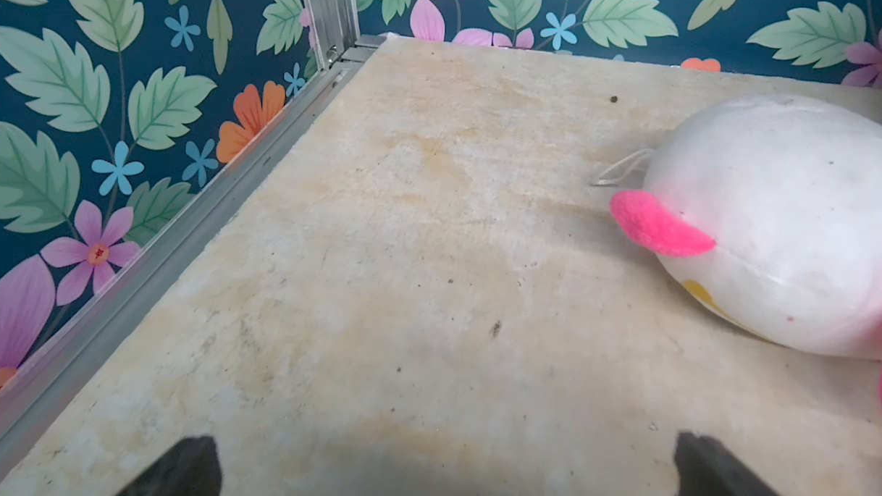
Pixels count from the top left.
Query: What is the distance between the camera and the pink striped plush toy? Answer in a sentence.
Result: The depth is 16.1 cm.
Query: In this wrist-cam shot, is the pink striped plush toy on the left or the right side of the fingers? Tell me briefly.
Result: Right, judging by the image.
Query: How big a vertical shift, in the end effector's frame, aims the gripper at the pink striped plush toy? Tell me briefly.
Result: Should be 0.2 cm up.
